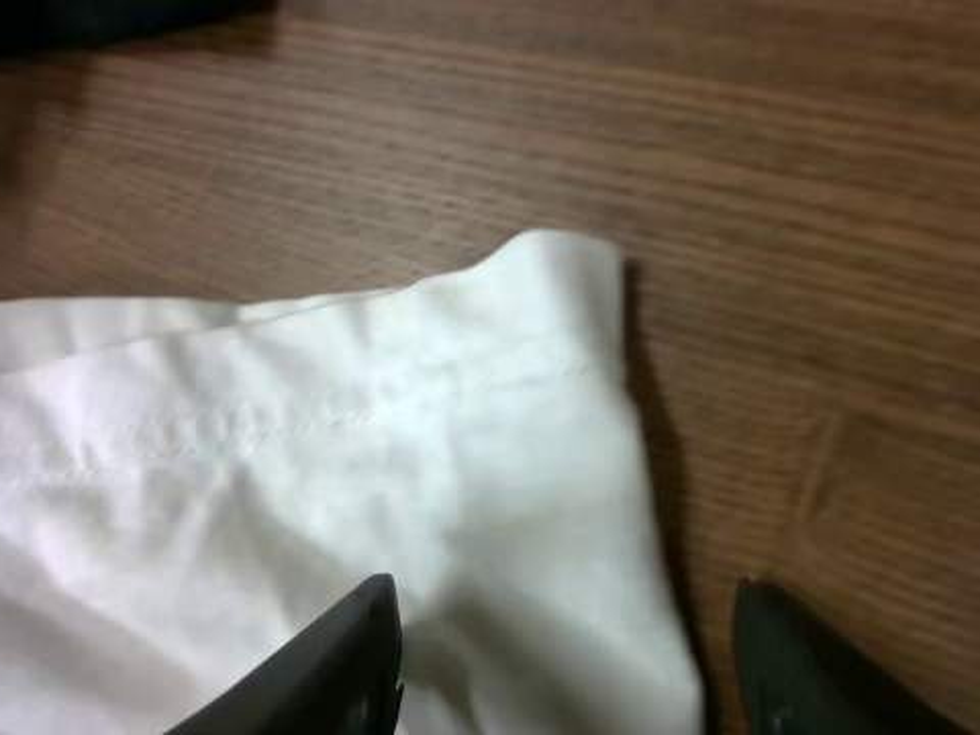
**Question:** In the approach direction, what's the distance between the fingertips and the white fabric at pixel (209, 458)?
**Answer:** roughly 2.6 centimetres

